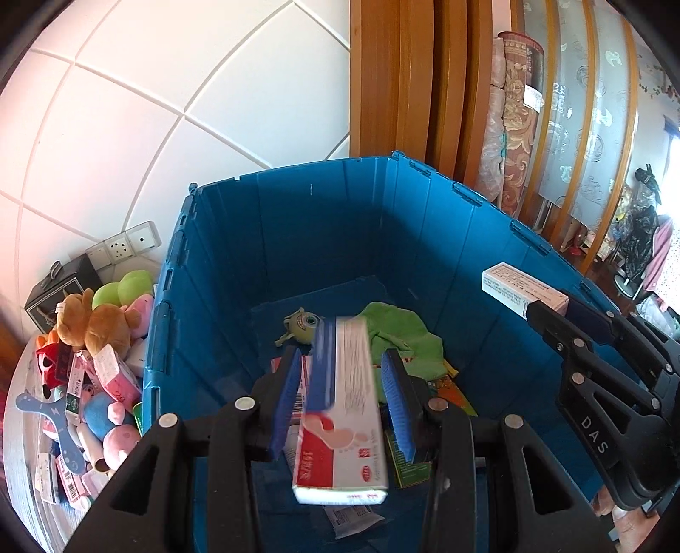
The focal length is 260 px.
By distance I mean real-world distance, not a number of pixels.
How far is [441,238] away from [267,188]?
0.304 m

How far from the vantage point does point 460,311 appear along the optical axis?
380mm

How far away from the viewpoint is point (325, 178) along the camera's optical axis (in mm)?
448

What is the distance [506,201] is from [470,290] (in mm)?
799

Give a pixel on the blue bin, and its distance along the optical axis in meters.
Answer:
(264, 238), 0.474 meters

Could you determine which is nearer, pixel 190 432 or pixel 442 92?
pixel 190 432

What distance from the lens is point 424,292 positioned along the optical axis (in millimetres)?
460

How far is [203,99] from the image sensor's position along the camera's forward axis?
440mm

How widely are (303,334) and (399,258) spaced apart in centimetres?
23.9

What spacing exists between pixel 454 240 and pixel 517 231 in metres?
0.112

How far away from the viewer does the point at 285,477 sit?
289mm

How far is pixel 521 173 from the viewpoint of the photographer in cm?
78.5

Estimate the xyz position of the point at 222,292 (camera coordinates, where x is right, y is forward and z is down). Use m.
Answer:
(-0.163, 0.343, 0.006)

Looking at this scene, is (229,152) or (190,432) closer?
(190,432)

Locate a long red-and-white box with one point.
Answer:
(344, 417)

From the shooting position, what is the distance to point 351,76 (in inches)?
19.53

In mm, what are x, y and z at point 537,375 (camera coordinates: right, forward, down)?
(254, 248, 112)

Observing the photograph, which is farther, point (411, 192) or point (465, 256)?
point (411, 192)

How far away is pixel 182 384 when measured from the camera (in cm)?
14.2
